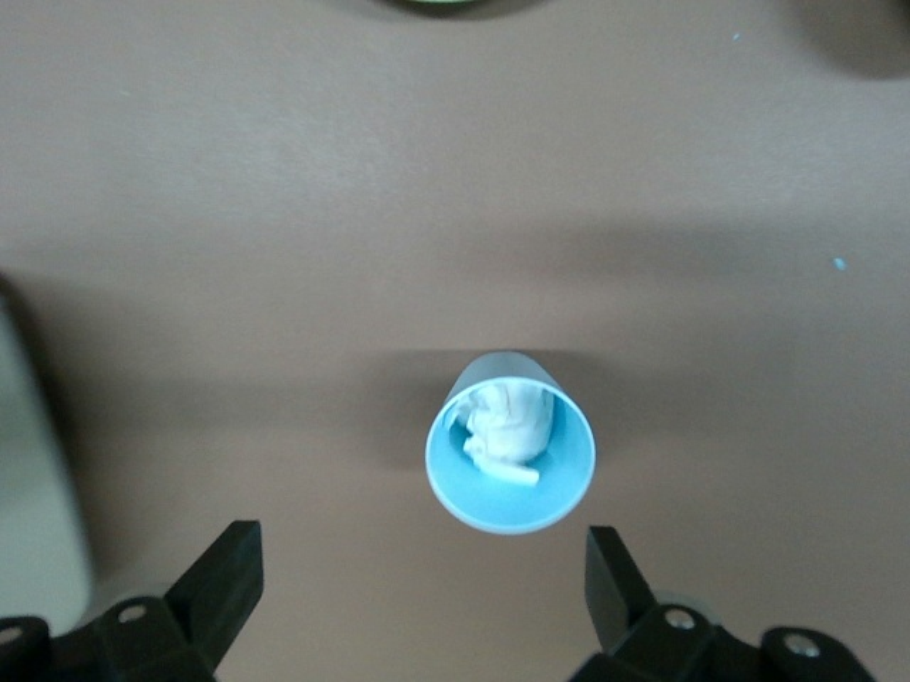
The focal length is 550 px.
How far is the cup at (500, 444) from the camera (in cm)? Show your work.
True size ≈ 8.0 cm
Edge pixels: (450, 394), (568, 512)
Apparent size = sqrt((568 - 450)^2 + (512 - 394)^2) = 167 px
Depth = focal length * true size / apparent size = 550 * 8.0 / 167 = 26.3 cm
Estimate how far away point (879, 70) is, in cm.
27.8
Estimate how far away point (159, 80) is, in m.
0.290
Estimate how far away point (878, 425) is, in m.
0.327
